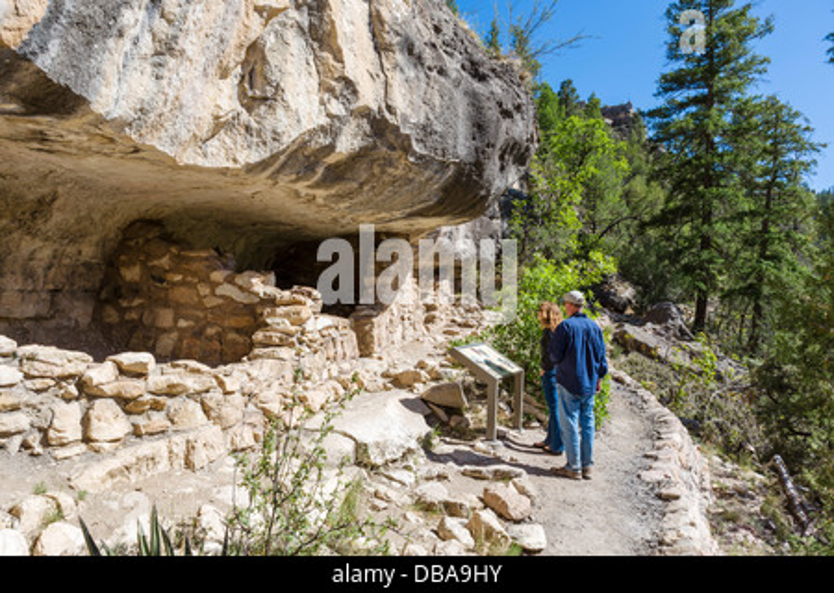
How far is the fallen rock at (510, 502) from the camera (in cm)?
300.4
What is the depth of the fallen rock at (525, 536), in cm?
272.3
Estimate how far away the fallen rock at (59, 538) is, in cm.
191.7
